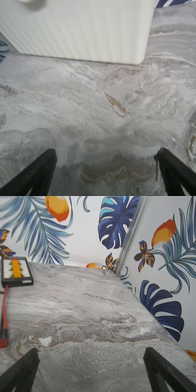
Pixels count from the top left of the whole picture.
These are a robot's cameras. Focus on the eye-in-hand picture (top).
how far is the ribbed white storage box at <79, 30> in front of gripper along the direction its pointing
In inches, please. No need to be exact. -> 5 inches along the approach axis.
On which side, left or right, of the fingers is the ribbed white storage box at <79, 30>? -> It's left for the ribbed white storage box at <79, 30>.
